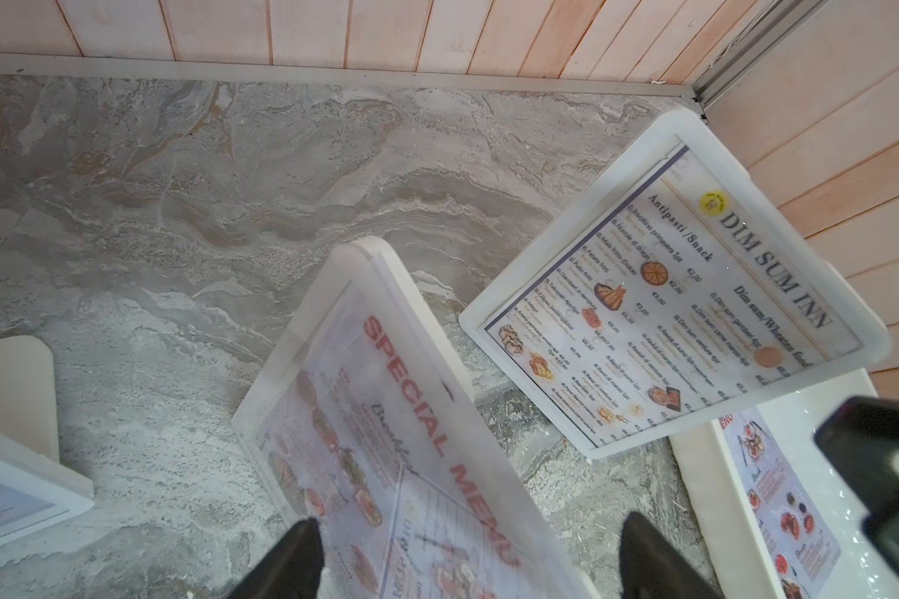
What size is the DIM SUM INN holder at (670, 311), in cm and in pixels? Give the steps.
Real size ≈ 21.6 cm
Edge pixels: (558, 427), (788, 222)
Size in the image = sqrt((788 - 558)^2 + (427 - 222)^2) = 308 px
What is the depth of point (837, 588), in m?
0.416
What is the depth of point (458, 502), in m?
0.129
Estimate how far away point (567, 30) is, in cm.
46.5
